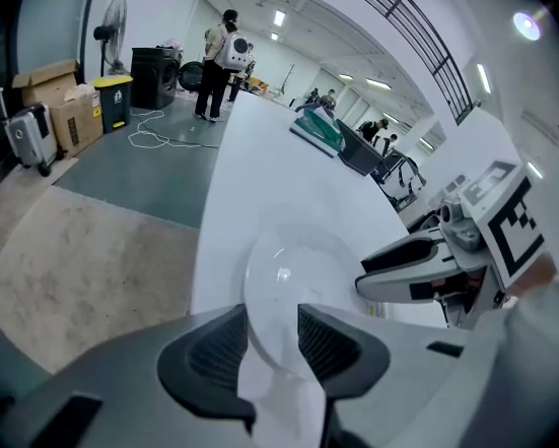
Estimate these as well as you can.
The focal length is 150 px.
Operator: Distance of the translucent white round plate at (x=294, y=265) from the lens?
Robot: approx. 13.0 centimeters
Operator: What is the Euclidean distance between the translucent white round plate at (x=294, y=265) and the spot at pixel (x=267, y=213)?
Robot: approx. 6.9 centimeters
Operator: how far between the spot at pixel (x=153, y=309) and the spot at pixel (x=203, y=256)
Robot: approx. 75.2 centimeters
